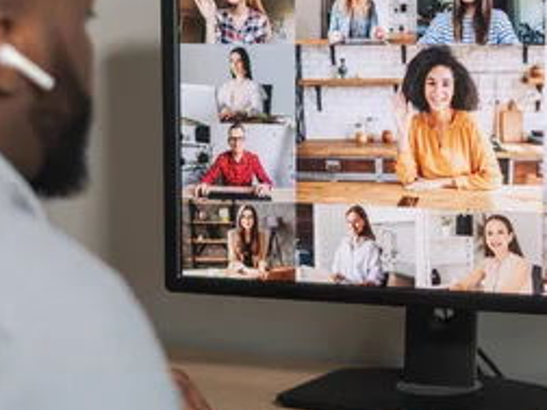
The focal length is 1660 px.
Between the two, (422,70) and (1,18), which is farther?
(422,70)

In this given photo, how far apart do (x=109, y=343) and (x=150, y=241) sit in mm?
1189

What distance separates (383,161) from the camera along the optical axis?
171 cm

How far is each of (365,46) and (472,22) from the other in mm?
115

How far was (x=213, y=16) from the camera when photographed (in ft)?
5.86

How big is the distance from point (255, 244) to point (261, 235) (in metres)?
0.01

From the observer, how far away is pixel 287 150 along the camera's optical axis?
5.78 ft

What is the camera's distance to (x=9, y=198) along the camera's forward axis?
3.42 ft

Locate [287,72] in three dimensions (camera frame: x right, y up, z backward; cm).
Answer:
(1, 14, -175)

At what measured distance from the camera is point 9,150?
1104 mm

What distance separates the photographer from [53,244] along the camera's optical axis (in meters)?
0.95

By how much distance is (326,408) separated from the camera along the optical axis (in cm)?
173

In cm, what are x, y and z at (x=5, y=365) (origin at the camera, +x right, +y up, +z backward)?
(-14, -9, -89)

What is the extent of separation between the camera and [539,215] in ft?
5.46

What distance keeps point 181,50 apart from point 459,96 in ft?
1.06

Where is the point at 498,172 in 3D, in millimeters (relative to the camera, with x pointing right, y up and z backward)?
(227, 33, -1669)

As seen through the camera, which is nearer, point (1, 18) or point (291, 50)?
point (1, 18)

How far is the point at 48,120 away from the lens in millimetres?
1125

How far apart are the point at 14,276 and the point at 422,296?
869 mm

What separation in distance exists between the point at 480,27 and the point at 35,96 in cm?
68
